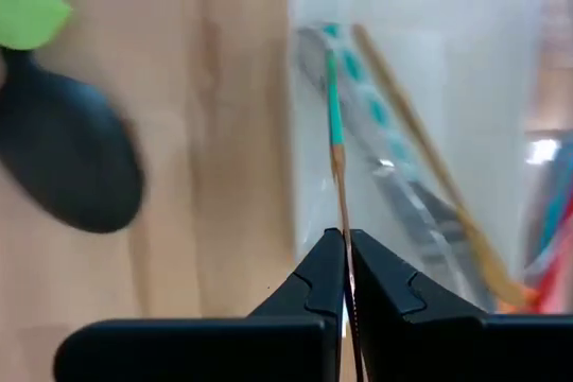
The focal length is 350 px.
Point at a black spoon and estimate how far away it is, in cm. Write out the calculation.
Location: (59, 139)
Opposite edges: (18, 181), (103, 95)
Apparent span = √((103 - 18)² + (181 - 95)²) = 121 px
Physical span ≈ 7.2 cm
Distance from the camera = focal length × physical span / apparent span = 350 × 7.2 / 121 = 20.8 cm
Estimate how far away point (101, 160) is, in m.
0.21
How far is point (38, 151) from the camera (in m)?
0.20
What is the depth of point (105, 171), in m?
0.21
